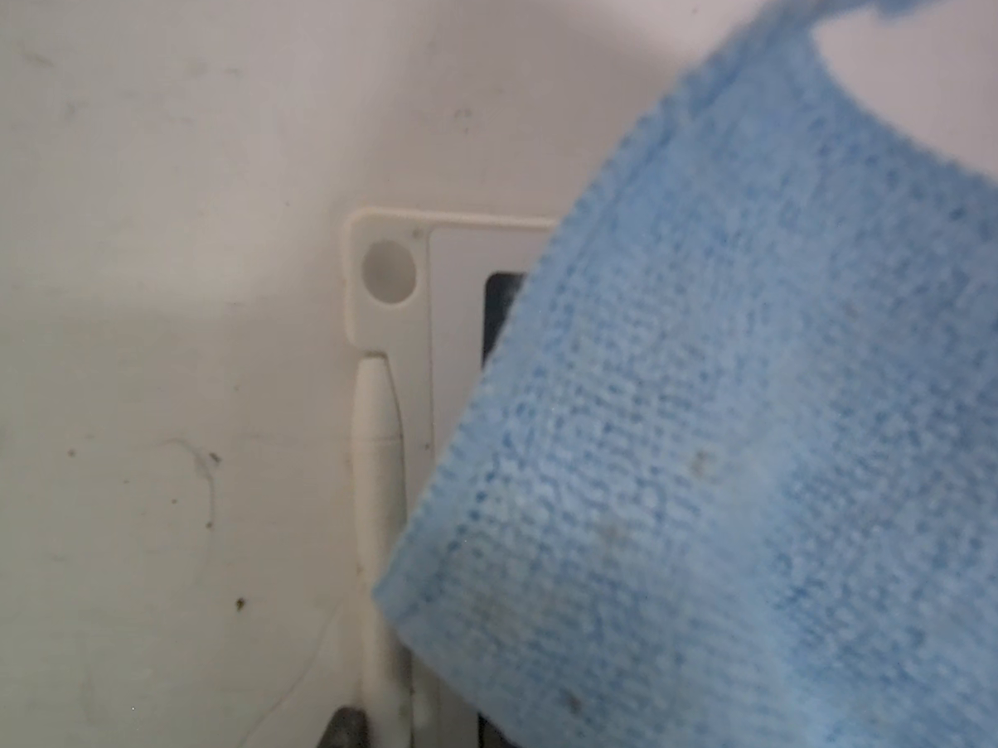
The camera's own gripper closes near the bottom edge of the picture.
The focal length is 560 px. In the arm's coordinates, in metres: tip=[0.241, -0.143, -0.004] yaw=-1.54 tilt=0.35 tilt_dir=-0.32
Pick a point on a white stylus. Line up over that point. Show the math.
White stylus: at (379, 473)
Spot straight below the gripper: (427, 727)
Gap right in the image ≈ -0.008 m
Gap up in the image ≈ 0.044 m
Image right, in the arm's axes = (cos(yaw), sin(yaw)) = (cos(-1.54), sin(-1.54)) = (0.031, -1.000)
Image up, in the arm's axes = (-sin(yaw), cos(yaw)) = (1.000, 0.031)
Move = gap right × image right + gap up × image up = -0.008 × (0.031, -1.000) + 0.044 × (1.000, 0.031) = (0.044, 0.009) m
Goal = tip + move = (0.241, -0.143) + (0.044, 0.009) = (0.285, -0.134) m
Length of the move = √(0.044² + 0.009²) = 0.045 m
Lined up before the move (within 0.02 m)? 0.045 ≥ 0.02, so no
